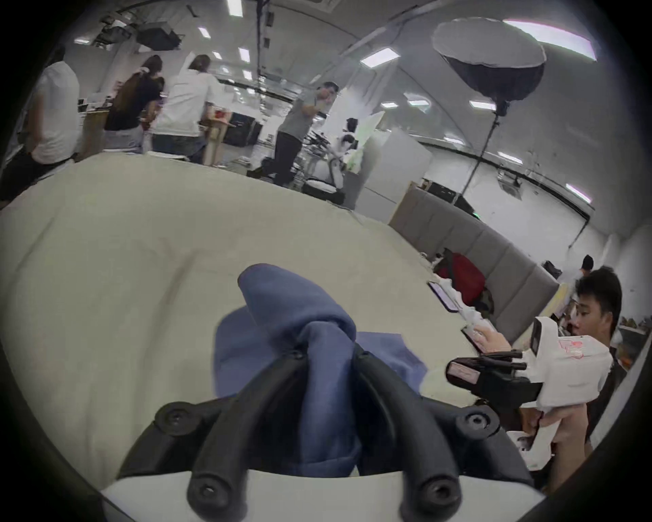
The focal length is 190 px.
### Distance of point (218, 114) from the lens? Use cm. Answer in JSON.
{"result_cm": 125.3}

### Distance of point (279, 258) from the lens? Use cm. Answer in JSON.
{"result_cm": 41.0}

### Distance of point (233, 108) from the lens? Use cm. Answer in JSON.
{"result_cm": 496.0}

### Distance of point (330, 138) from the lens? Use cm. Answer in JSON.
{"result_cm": 250.7}

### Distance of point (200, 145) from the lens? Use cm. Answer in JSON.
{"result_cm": 109.5}

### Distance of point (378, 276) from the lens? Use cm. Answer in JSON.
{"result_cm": 55.7}

